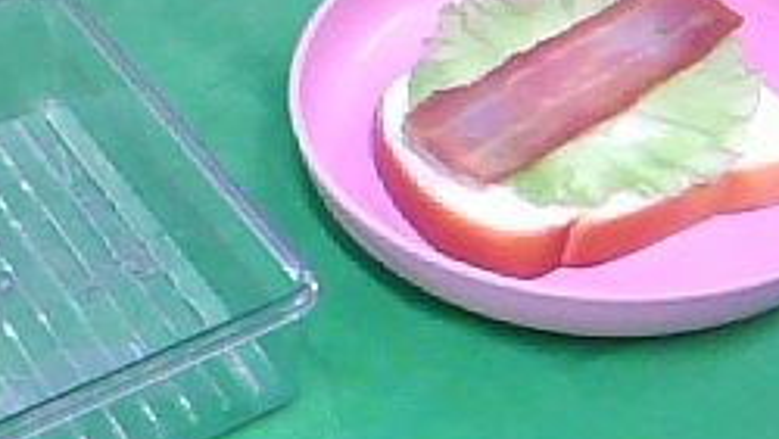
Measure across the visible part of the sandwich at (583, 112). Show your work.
Real span ≈ 13.2 cm
Endpoints: (381, 175), (750, 62)
Apparent span = sqrt((750 - 381)^2 + (175 - 62)^2) = 386 px
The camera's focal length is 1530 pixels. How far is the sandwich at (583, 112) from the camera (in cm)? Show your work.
Depth = focal length * real span / apparent span = 1530 * 13.2 / 386 = 52.3 cm
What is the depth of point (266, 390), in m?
0.456
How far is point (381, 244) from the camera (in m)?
0.479
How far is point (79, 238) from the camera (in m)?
0.517
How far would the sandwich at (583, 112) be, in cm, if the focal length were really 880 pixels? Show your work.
Depth = focal length * real span / apparent span = 880 * 13.2 / 386 = 30.1 cm
